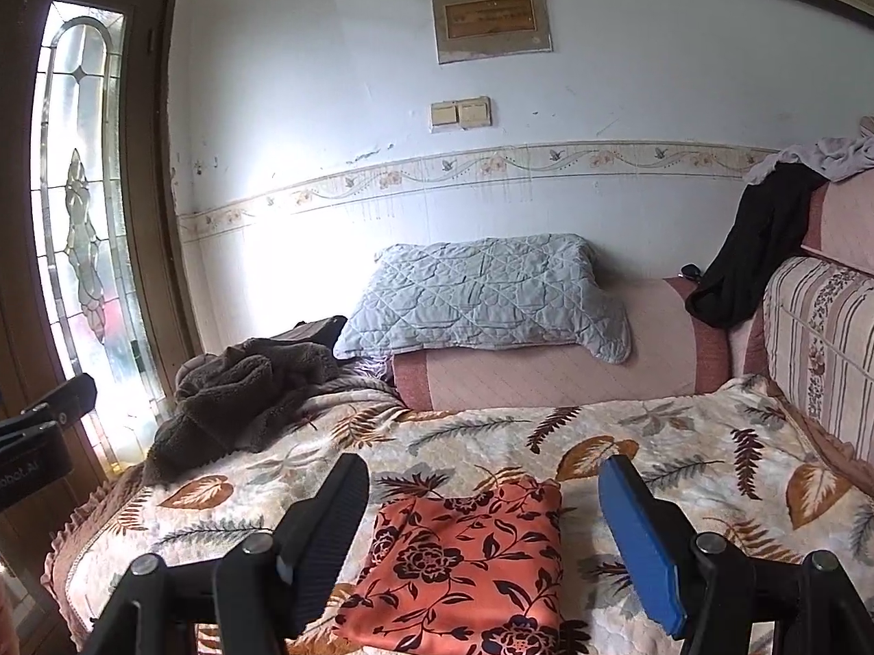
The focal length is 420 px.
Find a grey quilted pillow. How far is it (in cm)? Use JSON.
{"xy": [497, 291], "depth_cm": 90.6}
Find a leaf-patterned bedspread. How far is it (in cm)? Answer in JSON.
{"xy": [725, 455], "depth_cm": 64.6}
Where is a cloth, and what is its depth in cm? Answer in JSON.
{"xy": [458, 578], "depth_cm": 42.2}
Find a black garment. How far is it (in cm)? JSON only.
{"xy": [771, 220], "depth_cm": 76.2}
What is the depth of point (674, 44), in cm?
90.6
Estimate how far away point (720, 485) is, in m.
0.576
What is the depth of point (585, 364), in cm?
91.6
